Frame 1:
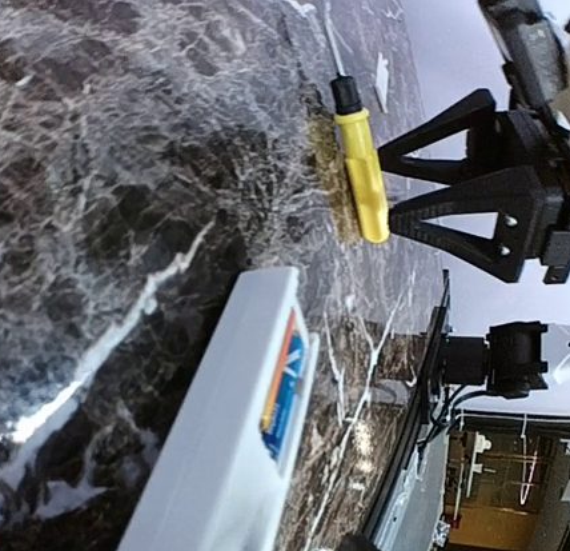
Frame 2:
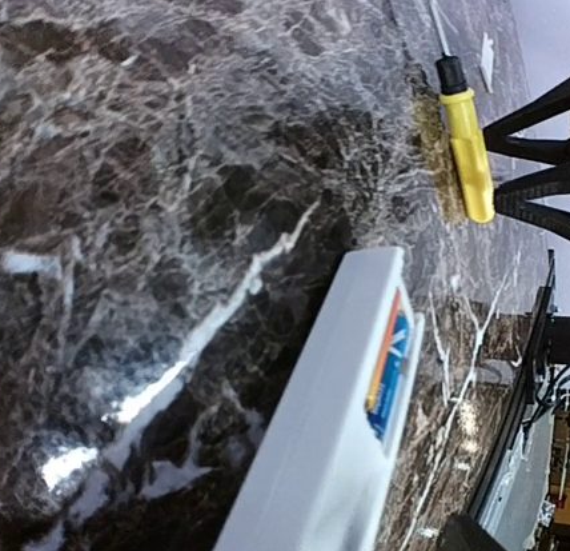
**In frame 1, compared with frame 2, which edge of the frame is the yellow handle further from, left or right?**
right

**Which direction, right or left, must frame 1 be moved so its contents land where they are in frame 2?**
right

